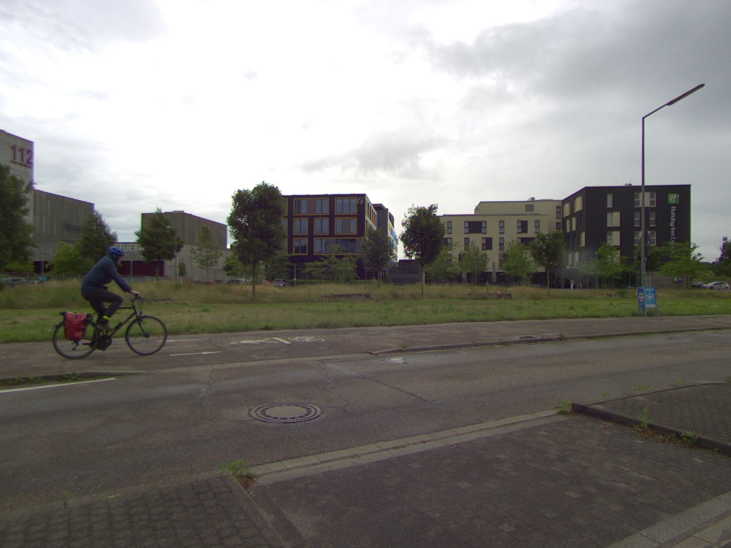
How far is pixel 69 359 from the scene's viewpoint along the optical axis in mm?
7896

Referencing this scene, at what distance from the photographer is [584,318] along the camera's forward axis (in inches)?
671

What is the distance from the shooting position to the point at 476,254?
74.4 m

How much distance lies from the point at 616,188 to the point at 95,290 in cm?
8327

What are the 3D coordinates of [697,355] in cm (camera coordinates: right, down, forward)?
(681, 161, 970)

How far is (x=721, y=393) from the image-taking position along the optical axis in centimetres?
600

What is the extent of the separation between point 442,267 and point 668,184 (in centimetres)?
4442

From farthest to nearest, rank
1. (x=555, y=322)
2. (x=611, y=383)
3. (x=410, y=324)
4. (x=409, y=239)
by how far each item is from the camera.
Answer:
(x=409, y=239) > (x=555, y=322) > (x=410, y=324) > (x=611, y=383)

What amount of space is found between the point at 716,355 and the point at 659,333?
13.6ft

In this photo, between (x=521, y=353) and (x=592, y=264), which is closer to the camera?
(x=521, y=353)

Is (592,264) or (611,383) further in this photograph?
(592,264)

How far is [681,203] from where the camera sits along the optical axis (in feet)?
248

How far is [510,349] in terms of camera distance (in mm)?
10112

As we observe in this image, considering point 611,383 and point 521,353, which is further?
point 521,353

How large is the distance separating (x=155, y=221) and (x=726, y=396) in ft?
188

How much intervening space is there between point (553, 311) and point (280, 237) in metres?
15.9

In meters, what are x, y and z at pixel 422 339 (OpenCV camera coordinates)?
(1.37, 1.51, 11.20)

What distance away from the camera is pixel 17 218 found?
21488mm

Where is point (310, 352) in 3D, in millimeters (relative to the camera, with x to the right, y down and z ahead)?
(-1122, 1536, 9391)

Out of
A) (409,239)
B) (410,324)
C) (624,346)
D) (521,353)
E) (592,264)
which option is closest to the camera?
(521,353)

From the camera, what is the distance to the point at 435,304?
23727mm

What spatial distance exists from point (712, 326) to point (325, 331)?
12647 mm

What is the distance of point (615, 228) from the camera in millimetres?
76592
